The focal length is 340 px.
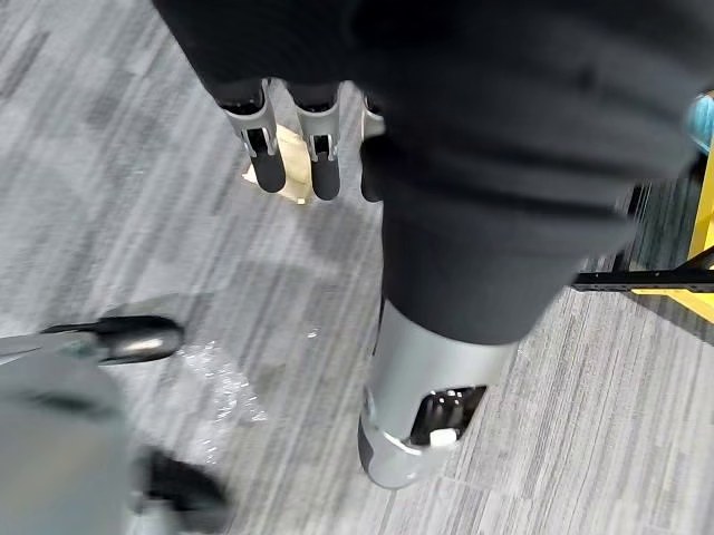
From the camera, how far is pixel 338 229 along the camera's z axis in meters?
0.64

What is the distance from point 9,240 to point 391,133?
0.77m

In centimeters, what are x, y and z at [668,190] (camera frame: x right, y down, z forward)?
(76.2, -21.9, 84.9)

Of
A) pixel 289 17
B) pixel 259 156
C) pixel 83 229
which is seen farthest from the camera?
pixel 83 229

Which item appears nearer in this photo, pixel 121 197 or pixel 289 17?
pixel 289 17

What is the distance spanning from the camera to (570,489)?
2.426 ft

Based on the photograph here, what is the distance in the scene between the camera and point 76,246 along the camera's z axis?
540 millimetres

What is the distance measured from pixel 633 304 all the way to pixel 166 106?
43.20 inches

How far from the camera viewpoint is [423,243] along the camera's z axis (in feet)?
0.24

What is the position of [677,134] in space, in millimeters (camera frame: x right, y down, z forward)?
(49, -22, 53)

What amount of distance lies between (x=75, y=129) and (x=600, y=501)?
1273 millimetres

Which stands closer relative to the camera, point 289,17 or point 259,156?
point 289,17

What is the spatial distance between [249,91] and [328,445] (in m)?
0.64

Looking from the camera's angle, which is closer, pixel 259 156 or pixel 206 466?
pixel 259 156

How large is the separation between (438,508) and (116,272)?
724 mm

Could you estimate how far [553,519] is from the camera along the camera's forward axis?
725 millimetres

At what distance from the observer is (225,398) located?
58.4 cm

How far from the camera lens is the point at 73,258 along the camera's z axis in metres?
0.54

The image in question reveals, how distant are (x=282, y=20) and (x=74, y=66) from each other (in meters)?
0.77

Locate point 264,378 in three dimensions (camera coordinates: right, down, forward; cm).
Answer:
(-18.1, 18.1, 60.2)

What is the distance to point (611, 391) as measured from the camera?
0.79 m

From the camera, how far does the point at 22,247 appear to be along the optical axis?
55.6 centimetres

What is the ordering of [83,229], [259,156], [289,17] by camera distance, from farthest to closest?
[83,229] > [259,156] > [289,17]
